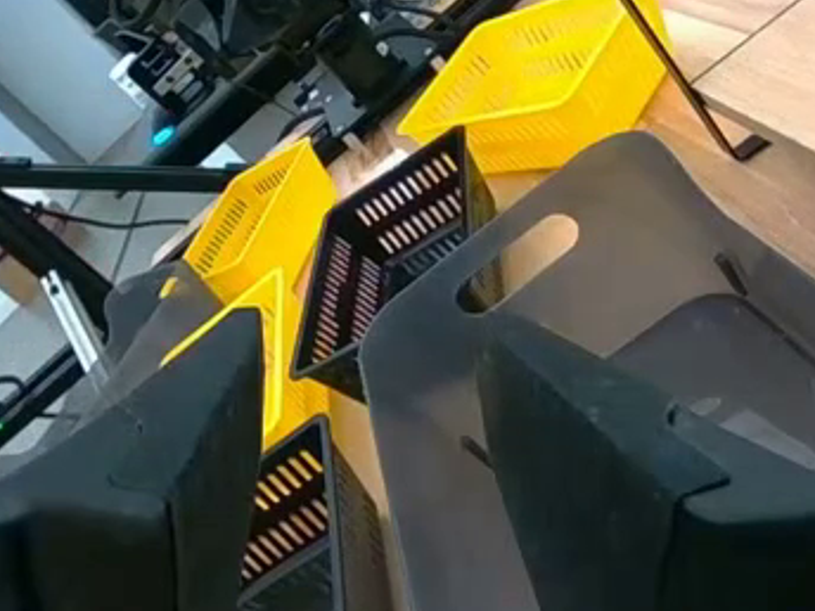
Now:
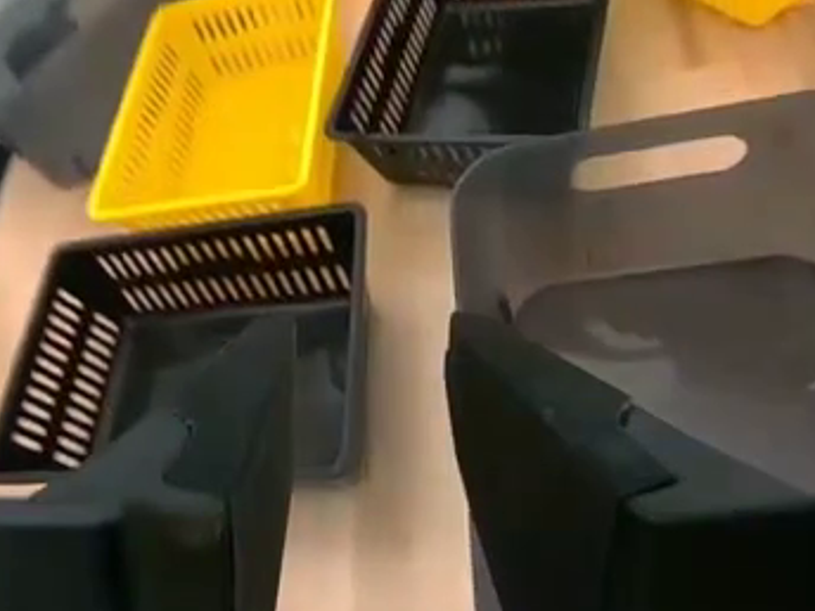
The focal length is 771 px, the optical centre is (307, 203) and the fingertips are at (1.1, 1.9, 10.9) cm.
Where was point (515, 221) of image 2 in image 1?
[437, 363]
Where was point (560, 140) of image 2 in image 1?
[434, 271]
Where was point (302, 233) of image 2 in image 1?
[290, 463]
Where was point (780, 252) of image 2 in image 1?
[679, 297]
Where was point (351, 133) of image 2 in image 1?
[309, 367]
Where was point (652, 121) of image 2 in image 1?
[491, 227]
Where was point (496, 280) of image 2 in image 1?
[448, 425]
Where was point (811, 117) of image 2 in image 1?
[594, 173]
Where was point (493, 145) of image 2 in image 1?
[393, 300]
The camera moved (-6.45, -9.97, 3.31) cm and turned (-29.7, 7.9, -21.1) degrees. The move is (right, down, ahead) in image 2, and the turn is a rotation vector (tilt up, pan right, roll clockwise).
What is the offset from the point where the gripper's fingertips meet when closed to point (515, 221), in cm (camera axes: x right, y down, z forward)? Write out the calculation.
In image 1: (437, 363)
Lens distortion: small
Without the rotation = (437, 363) rotated by (29.7, -7.9, 21.1) degrees = (339, -21)
Shift in y = -21 − 221 = -242 px
Pixels from centre = -21 − 203 = -224 px
Depth = (focal length × move down − pixels from centre × move ahead) ÷ shift = (771 × (-9.97) − (-224) × 3.31) ÷ (-242) = (-7686.87 − (-741.44)) ÷ (-242) = -6945.43 ÷ (-242) = 28.7 cm
Right of the camera = (x − centre x) × depth ÷ focal length = (515 − 307) × 28.7 ÷ 771 = 7.7 cm
Down from the camera = (y − centre y) × depth ÷ focal length = (221 − 203) × 28.7 ÷ 771 = 0.7 cm
From the fingertips = (right, down, depth) − fingertips = (7.7, 0.7, 28.7) − (1.1, 1.9, 10.9) = (6.6, -1.2, 17.8) cm
Between the fingers? no
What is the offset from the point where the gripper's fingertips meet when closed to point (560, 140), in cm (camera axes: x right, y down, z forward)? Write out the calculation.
In image 1: (434, 271)
Lens distortion: small
Without the rotation = (434, 271) rotated by (29.7, -7.9, 21.1) degrees = (375, -114)
Shift in y = -114 − 140 = -254 px
Pixels from centre = -114 − 203 = -317 px
Depth = (focal length × move down − pixels from centre × move ahead) ÷ shift = (771 × (-9.97) − (-317) × 3.31) ÷ (-254) = (-7686.87 − (-1049.27)) ÷ (-254) = -6637.6 ÷ (-254) = 26.1 cm
Right of the camera = (x − centre x) × depth ÷ focal length = (560 − 307) × 26.1 ÷ 771 = 8.6 cm
Down from the camera = (y − centre y) × depth ÷ focal length = (140 − 203) × 26.1 ÷ 771 = -2.1 cm
From the fingertips = (right, down, depth) − fingertips = (8.6, -2.1, 26.1) − (1.1, 1.9, 10.9) = (7.5, -4.0, 15.2) cm
Between the fingers? no
